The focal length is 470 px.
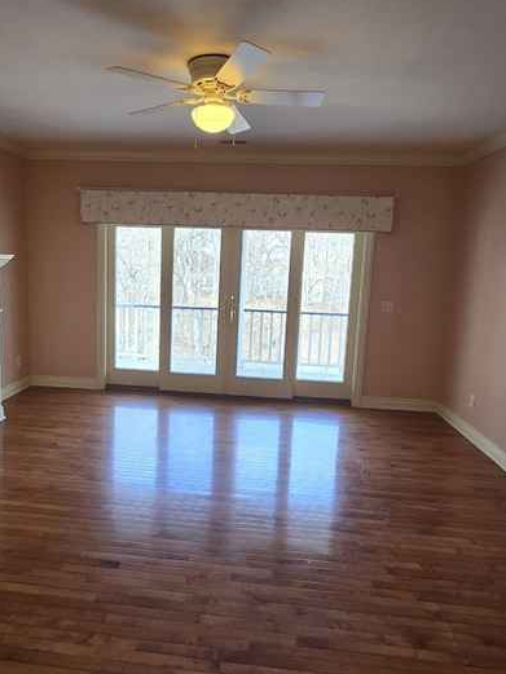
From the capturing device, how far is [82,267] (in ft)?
16.5

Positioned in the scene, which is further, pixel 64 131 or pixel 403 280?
pixel 403 280

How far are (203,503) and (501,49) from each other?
9.80 ft

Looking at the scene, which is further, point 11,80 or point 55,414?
point 55,414

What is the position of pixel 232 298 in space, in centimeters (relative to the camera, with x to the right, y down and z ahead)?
(-26, -44, 519)

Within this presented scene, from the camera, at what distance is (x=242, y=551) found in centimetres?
252

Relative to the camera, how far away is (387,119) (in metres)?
3.74

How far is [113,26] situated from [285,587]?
2.79 m

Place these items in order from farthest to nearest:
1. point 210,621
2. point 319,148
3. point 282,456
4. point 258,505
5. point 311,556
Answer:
point 319,148, point 282,456, point 258,505, point 311,556, point 210,621

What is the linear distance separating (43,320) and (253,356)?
2.42 metres

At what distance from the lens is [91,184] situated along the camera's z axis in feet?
16.0

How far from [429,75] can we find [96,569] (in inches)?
129

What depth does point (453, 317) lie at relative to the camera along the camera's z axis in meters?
4.97

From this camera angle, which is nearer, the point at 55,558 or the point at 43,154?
the point at 55,558

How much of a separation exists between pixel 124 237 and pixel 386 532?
3903 mm

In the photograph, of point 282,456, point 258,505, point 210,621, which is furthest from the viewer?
point 282,456

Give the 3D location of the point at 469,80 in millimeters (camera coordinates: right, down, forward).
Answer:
(1267, -1532, 2918)

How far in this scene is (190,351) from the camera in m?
5.33

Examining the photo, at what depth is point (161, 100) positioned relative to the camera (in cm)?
325

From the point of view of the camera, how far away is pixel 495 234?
4188 mm

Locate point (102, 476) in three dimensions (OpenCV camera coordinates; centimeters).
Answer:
(-106, 97, 320)

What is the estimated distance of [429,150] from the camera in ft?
15.4

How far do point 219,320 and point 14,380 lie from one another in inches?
92.2
